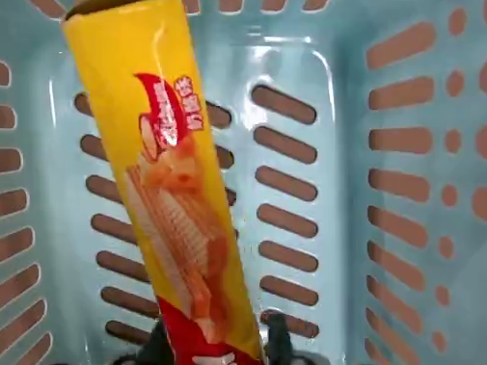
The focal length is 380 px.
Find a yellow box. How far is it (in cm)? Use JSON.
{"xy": [171, 187], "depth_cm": 9.9}
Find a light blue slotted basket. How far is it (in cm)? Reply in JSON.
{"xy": [340, 224], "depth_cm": 21.9}
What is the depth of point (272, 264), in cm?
22.2
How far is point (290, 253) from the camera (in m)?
0.222
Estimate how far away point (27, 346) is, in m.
0.179
